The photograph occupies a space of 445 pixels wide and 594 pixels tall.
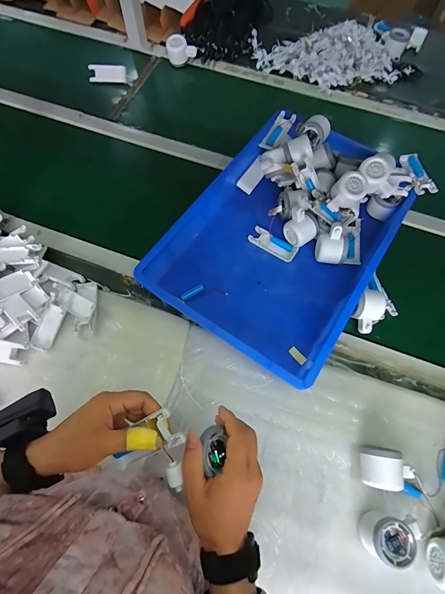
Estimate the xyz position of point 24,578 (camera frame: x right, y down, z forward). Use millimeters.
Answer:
(-134, 190, 208)

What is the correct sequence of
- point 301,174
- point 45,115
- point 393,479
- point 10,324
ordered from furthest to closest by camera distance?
point 45,115 > point 301,174 > point 10,324 > point 393,479

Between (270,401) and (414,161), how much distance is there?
0.586 metres

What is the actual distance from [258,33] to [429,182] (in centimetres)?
71.3

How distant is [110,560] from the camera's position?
0.243 m

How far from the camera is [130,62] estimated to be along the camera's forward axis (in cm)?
88.2

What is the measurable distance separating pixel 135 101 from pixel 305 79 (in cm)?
48.4

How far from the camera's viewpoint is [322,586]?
1.470 ft

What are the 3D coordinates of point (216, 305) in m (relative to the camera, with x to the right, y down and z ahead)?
(-0.012, 0.017, 0.608)

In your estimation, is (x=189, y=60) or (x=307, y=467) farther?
(x=189, y=60)

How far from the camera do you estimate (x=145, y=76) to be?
34.65 inches

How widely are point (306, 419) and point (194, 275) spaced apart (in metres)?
0.336

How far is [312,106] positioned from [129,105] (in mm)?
494

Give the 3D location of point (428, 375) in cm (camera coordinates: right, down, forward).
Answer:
(37.6, 14.2, 56.2)

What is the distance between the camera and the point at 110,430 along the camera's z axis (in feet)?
1.014

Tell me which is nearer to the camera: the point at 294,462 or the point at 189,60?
the point at 294,462

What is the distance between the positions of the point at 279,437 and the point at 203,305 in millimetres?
273

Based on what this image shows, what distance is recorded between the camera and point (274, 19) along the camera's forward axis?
0.974m

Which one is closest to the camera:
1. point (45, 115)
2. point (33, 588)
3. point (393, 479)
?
point (33, 588)

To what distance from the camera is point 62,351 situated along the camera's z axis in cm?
56.5

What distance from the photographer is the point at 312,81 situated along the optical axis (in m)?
0.870

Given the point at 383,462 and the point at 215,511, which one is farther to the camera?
the point at 383,462

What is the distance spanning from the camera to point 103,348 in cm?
56.0
